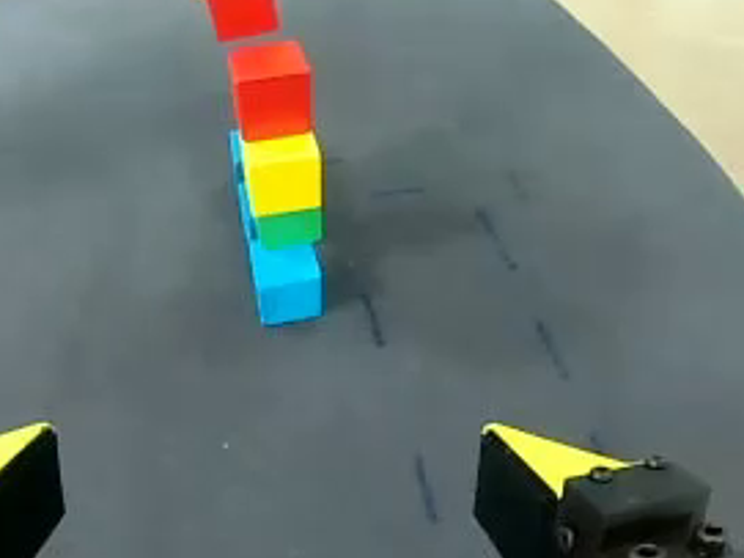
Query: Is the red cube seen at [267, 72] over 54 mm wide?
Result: no
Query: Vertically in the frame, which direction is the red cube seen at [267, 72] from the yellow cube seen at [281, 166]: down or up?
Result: up
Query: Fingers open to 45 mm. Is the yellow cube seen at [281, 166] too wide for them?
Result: no
